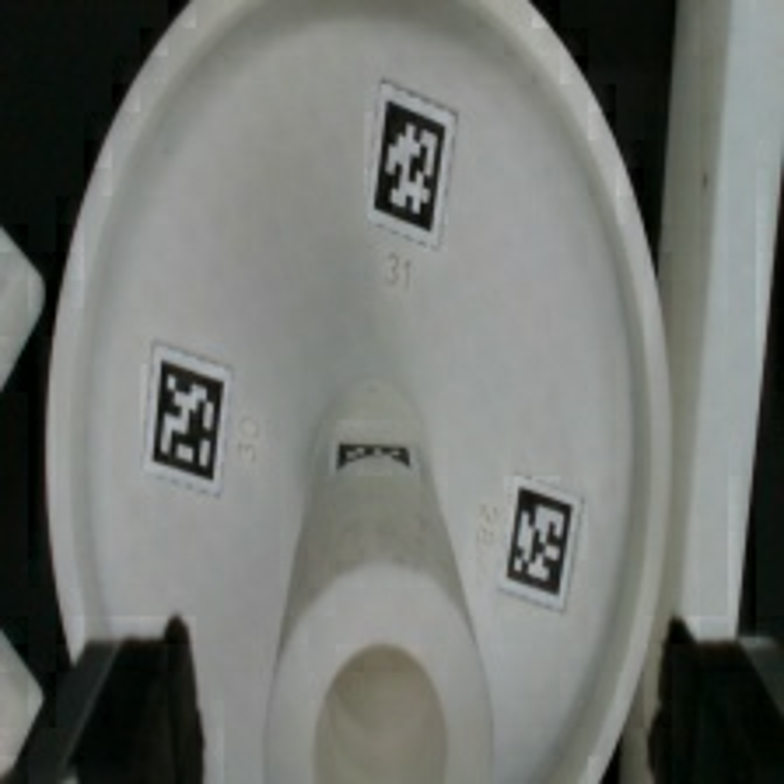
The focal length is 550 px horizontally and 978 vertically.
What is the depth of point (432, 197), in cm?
18.3
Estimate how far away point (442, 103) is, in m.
0.179
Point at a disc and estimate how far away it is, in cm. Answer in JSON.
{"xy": [351, 281], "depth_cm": 18.4}
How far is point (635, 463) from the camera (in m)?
0.196
